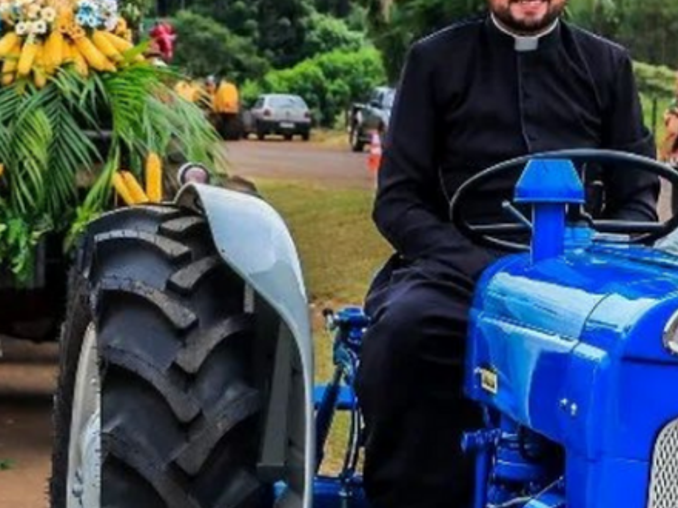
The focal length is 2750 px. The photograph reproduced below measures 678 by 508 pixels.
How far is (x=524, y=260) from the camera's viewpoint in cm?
638

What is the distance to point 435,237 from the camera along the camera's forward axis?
6.92 m

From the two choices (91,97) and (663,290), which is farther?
(91,97)

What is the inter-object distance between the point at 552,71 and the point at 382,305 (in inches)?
32.3

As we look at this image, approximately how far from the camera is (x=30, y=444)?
1362cm

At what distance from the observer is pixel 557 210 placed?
6231mm

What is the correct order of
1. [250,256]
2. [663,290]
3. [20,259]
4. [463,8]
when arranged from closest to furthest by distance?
[663,290], [250,256], [20,259], [463,8]

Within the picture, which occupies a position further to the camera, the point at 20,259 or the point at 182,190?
the point at 20,259

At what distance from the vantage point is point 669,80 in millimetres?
57969

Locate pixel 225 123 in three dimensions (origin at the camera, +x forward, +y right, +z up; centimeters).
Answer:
(1484, -61, 70)

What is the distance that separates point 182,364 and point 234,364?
0.54 feet

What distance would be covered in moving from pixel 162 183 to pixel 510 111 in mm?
6079

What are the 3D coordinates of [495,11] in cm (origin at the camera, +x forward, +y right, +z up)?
(712, 40, 63)

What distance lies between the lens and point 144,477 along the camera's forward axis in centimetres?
701

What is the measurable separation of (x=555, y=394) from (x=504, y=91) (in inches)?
61.6

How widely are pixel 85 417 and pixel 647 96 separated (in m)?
48.7

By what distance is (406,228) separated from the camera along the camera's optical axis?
23.0 feet

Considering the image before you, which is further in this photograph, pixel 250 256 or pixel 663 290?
pixel 250 256

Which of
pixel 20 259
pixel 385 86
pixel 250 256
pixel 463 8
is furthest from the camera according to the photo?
pixel 385 86

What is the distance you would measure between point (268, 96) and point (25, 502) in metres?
59.6

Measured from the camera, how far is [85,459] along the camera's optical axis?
776cm

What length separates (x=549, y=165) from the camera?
617 cm

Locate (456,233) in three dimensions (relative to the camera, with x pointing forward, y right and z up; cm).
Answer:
(693, 30, 5)
